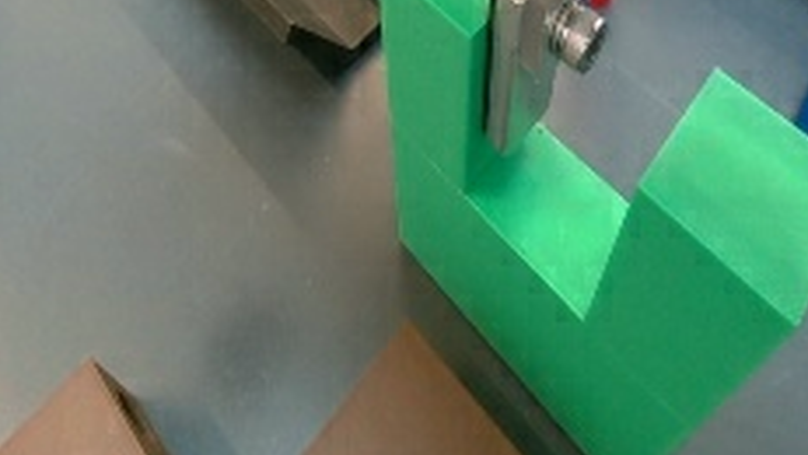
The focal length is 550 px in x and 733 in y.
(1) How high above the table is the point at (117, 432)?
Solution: Measured up from the table, the point at (117, 432) is at 1.2 in.
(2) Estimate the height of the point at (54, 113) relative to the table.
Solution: Measured up from the table, the point at (54, 113) is at 0.0 in.
